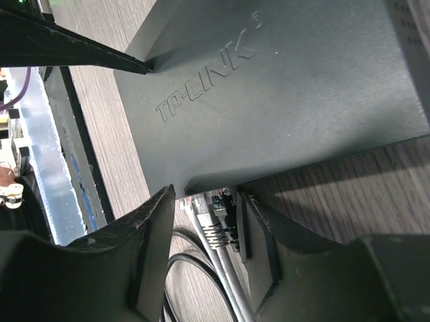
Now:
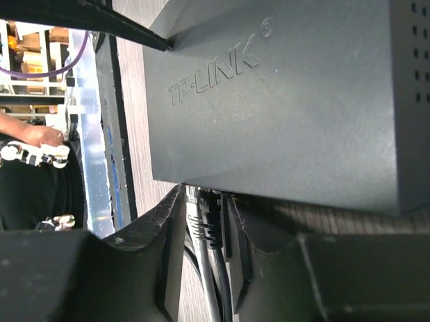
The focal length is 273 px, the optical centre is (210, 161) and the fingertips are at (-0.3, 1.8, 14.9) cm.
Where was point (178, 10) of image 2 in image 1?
[156, 33]
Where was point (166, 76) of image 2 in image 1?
[150, 97]
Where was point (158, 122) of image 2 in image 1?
[148, 142]
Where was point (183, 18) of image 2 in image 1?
[162, 39]
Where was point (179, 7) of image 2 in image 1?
[156, 31]
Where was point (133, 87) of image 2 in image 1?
[97, 112]
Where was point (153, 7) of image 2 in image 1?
[110, 33]
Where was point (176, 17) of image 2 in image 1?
[153, 39]
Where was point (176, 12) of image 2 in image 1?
[153, 36]
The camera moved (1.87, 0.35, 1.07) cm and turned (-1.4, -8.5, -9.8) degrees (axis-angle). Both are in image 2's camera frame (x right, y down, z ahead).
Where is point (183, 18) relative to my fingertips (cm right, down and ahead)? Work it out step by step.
Same point in image 1: (162, 39)
Lens distortion: small
Without the rotation = (162, 39) rotated by (1.4, 8.5, 9.8) degrees = (224, 29)
Disparity in x = 224 − 183 = 41 px
Pixels from centre = 224 − 210 = 14 px
Depth = (focal length × move right − pixels from centre × move ahead) / disparity = (273 × 1.87 − 14 × 1.07) / 41 = (510.51 − 14.98) / 41 = 495.53 / 41 = 12.1 cm
Right of the camera = (x − centre x) × depth / focal length = (183 − 210) × 12.1 / 273 = -1.2 cm
Down from the camera = (y − centre y) × depth / focal length = (18 − 161) × 12.1 / 273 = -6.3 cm
Offset = (right, down, depth) − fingertips = (-1.2, -6.3, 12.1) − (-0.3, 1.8, 14.9) = (-0.9, -8.1, -2.8) cm
Is that point where the fingertips would close? no
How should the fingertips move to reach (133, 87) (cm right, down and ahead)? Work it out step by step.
Same point in image 1: (97, 112)
Lens distortion: small
Without the rotation = (97, 112) rotated by (1.4, 8.5, 9.8) degrees = (151, 93)
Disparity in x = 151 − 133 = 18 px
Pixels from centre = 151 − 210 = -59 px
Depth = (focal length × move right − pixels from centre × move ahead) / disparity = (273 × 1.87 − (-59) × 1.07) / 18 = (510.51 − (-63.13)) / 18 = 573.64 / 18 = 31.9 cm
Right of the camera ≈ -9.2 cm
Down from the camera ≈ -8.7 cm
Offset = (right, down, depth) − fingertips = (-9.2, -8.7, 31.9) − (-0.3, 1.8, 14.9) = (-8.9, -10.5, 17.0) cm
Is that point where the fingertips would close? no
